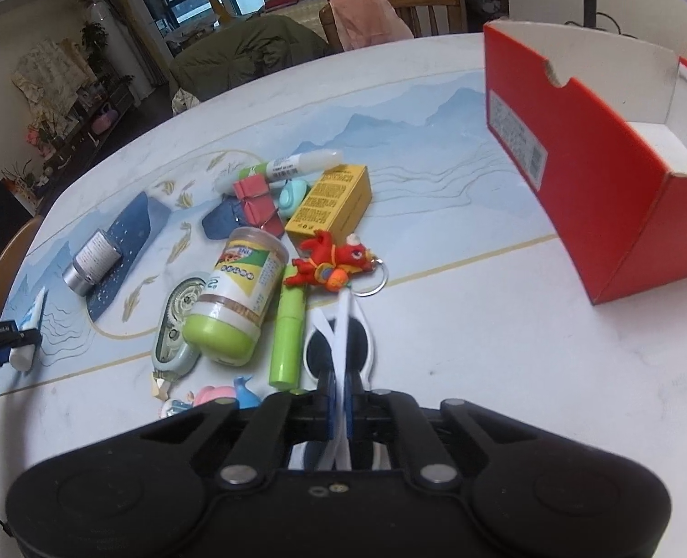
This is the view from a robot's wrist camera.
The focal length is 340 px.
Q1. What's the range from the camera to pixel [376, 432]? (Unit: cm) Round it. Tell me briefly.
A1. It's roughly 9 cm from the lens.

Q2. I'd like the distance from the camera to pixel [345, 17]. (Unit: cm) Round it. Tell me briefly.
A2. Around 82 cm.

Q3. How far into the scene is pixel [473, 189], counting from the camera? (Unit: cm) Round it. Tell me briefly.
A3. Its depth is about 25 cm.

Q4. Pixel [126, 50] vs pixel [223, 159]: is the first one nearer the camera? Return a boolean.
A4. false

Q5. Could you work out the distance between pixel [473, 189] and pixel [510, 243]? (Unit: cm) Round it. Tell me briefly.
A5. It comes to 6 cm.

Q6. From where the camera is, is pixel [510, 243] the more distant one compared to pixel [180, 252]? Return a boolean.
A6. false

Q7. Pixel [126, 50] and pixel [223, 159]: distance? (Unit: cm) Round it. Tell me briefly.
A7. Estimated: 471 cm.

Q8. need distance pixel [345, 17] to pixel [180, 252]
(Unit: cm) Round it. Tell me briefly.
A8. Roughly 95 cm in a straight line.

